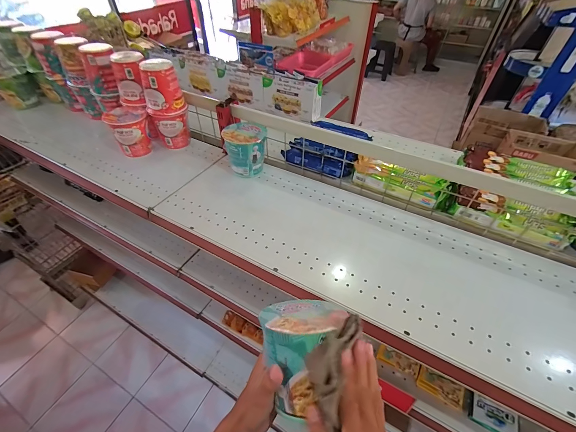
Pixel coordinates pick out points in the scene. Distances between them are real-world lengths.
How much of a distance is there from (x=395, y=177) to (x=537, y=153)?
141.9cm

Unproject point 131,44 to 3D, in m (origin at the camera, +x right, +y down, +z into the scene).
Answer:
(-0.795, -0.867, 1.385)

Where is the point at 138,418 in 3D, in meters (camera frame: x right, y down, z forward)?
(-0.674, 0.916, 1.235)

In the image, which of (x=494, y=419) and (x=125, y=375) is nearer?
(x=494, y=419)

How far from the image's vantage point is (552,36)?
1671 mm

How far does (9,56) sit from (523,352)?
154.8 centimetres

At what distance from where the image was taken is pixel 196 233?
0.572 meters

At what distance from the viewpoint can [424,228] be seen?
59.2 centimetres

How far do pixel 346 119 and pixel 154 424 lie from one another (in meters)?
2.568

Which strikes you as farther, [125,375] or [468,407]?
[125,375]

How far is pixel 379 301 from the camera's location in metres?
0.470

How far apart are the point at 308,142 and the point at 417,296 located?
0.426 metres

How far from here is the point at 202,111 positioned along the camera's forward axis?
31.55 inches

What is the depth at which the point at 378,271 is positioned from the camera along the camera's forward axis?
50.9cm

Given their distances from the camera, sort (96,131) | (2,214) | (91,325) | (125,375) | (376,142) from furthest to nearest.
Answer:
(91,325) > (125,375) > (2,214) > (96,131) > (376,142)

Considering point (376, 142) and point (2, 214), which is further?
point (2, 214)

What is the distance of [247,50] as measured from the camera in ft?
5.766

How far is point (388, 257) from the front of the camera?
1.737 ft

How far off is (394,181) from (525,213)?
251 mm

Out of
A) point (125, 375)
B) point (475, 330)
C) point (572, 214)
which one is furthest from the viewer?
point (125, 375)

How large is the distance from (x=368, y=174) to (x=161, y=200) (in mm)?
493

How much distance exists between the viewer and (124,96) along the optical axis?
2.423ft

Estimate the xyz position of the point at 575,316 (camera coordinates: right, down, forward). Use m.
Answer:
(0.474, 0.166, 0.451)
